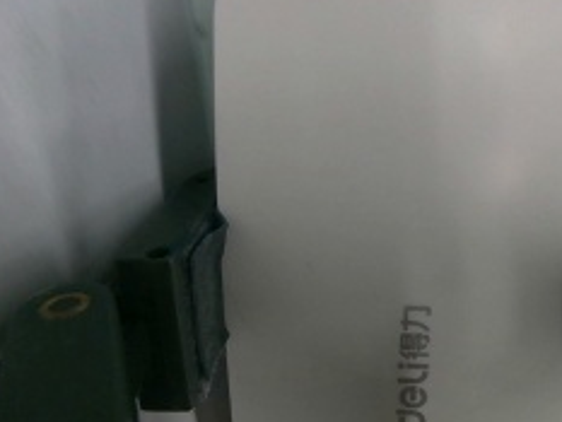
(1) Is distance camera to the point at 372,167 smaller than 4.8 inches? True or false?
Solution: True
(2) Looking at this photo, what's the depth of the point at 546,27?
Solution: 3 inches
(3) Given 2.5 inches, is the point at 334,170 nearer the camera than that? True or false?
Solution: False
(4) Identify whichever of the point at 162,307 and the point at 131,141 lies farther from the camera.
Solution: The point at 131,141
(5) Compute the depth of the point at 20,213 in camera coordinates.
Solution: 3 inches
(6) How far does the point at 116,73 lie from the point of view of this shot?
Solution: 4 inches
